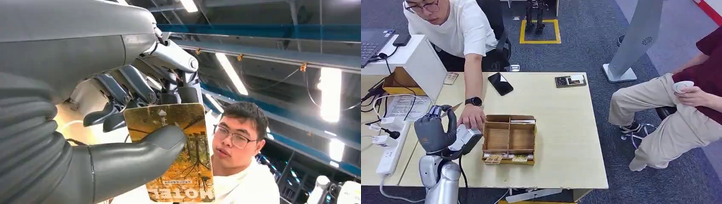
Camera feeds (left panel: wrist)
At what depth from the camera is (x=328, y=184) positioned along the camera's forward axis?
1615 mm
